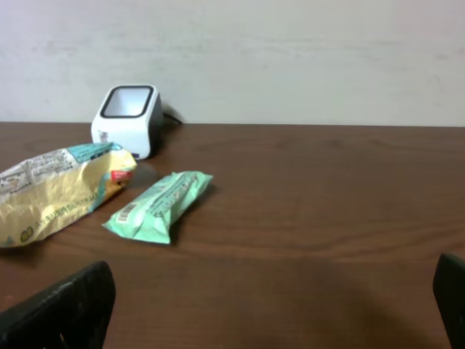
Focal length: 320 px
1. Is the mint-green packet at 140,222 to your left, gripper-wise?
yes
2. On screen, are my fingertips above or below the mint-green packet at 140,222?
below
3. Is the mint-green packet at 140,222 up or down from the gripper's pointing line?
down
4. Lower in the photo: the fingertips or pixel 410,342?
pixel 410,342
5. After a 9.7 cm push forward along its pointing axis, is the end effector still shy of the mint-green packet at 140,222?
yes
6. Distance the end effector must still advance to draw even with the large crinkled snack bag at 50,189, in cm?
23.2 cm
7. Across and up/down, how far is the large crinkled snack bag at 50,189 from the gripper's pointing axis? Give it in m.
left by 0.241 m, down by 0.088 m
